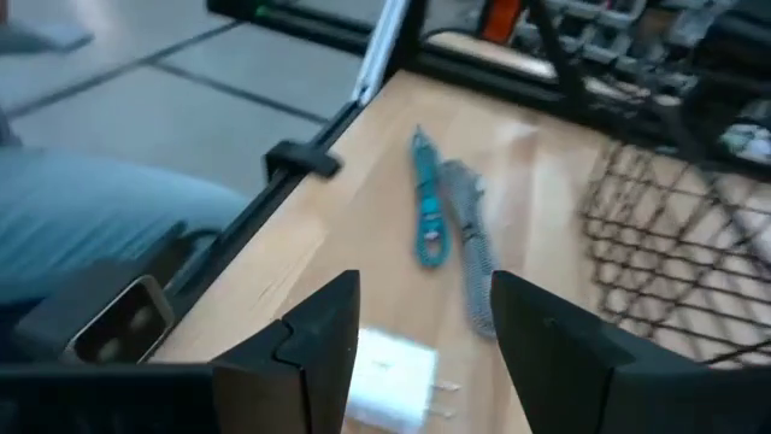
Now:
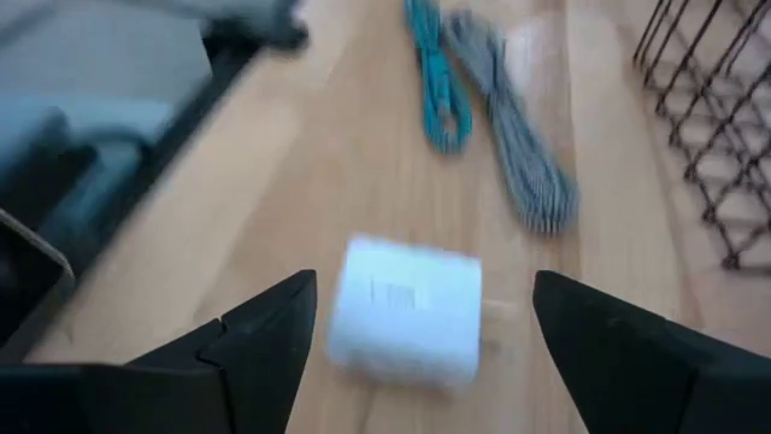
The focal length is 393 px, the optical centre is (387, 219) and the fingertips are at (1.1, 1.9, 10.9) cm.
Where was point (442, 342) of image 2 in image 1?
[403, 400]
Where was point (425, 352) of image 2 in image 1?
[393, 408]
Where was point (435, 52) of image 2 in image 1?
[431, 192]
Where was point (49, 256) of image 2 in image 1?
[164, 311]
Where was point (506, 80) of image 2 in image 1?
[480, 218]
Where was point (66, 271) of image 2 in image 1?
[168, 323]
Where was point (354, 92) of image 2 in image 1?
[368, 214]
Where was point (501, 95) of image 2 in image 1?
[473, 228]
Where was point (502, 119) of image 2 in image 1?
[471, 250]
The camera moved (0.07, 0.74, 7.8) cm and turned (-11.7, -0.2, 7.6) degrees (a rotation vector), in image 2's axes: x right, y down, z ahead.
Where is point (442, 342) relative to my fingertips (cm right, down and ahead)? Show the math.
Same point in image 1: (403, 400)
Lens distortion: small
Corrected for the turn = (403, 400) rotated by (11.7, 0.2, -7.6) degrees = (420, 307)
Parallax in y = 307 − 342 = -35 px
Pixels from centre = 307 − 219 = 88 px
Depth = (focal length × move down − pixels from centre × move ahead) / parallax = (393 × 0.74 − 88 × 7.8) / (-35) = (290.82 − 686.4) / (-35) = -395.58 / (-35) = 11.3 cm
Right of the camera = (x − centre x) × depth / focal length = (442 − 387) × 11.3 / 393 = 1.6 cm
Down from the camera = (y − centre y) × depth / focal length = (342 − 219) × 11.3 / 393 = 3.5 cm
Offset = (right, down, depth) − fingertips = (1.6, 3.5, 11.3) − (1.1, 1.9, 10.9) = (0.5, 1.6, 0.4) cm
Between the fingers? maybe
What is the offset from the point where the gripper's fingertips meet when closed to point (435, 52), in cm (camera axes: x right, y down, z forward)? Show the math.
Same point in image 1: (431, 192)
Lens distortion: small
Corrected for the turn = (431, 192) rotated by (11.7, 0.2, -7.6) degrees = (424, 103)
Parallax in y = 103 − 52 = 51 px
Pixels from centre = 103 − 219 = -116 px
Depth = (focal length × move down − pixels from centre × move ahead) / parallax = (393 × 0.74 − (-116) × 7.8) / 51 = (290.82 − (-904.8)) / 51 = 1195.62 / 51 = 23.4 cm
Right of the camera = (x − centre x) × depth / focal length = (435 − 387) × 23.4 / 393 = 2.9 cm
Down from the camera = (y − centre y) × depth / focal length = (52 − 219) × 23.4 / 393 = -9.9 cm
Offset = (right, down, depth) − fingertips = (2.9, -9.9, 23.4) − (1.1, 1.9, 10.9) = (1.8, -11.8, 12.5) cm
Between the fingers? no
